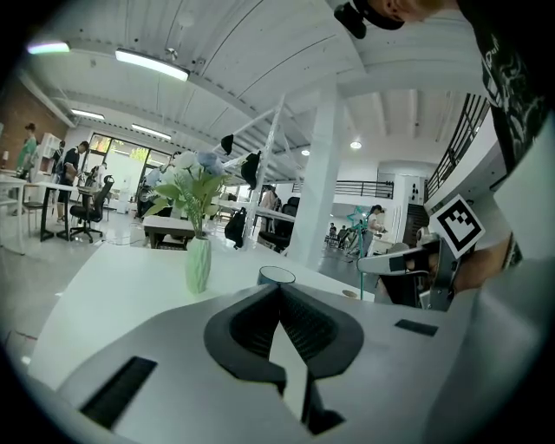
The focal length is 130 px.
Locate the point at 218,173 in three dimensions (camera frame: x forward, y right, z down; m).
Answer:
(0.253, -0.124, -0.097)

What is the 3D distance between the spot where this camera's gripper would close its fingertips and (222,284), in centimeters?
30.1

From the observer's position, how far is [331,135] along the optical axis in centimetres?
106.7

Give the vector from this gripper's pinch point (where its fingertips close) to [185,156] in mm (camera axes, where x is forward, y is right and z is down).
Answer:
(80, -172, -166)

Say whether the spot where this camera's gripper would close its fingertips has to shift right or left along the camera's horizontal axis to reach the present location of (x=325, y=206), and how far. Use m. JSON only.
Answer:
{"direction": "right", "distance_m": 0.413}

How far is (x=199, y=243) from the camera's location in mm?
247

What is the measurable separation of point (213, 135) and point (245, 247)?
4.217 meters

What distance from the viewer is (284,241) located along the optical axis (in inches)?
70.46

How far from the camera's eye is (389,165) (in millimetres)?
5318

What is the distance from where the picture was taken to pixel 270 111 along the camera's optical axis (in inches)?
38.43

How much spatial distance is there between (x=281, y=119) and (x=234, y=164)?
660 mm

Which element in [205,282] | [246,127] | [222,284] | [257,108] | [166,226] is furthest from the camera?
[257,108]

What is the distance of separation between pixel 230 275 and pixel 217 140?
4663 mm

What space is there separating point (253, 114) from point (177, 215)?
4492mm

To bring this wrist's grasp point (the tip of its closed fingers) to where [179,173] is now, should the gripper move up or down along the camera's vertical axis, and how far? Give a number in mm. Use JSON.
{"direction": "up", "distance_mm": 136}

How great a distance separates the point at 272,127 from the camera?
89.2 cm

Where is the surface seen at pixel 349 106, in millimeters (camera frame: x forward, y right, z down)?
(2988, 2216, -3528)

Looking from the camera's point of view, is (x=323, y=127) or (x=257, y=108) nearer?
(x=323, y=127)

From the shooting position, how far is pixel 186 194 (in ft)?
0.668

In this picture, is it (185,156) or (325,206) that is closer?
(185,156)

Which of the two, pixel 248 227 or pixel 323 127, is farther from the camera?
pixel 323 127

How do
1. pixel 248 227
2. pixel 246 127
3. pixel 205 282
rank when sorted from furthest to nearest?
pixel 246 127 > pixel 248 227 > pixel 205 282

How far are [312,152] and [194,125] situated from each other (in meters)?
3.823

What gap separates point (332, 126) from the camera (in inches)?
42.21

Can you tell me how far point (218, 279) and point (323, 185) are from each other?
102.2 centimetres

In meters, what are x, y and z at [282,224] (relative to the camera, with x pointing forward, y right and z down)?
(2.241, 0.072, 0.067)

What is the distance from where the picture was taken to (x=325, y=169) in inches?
41.93
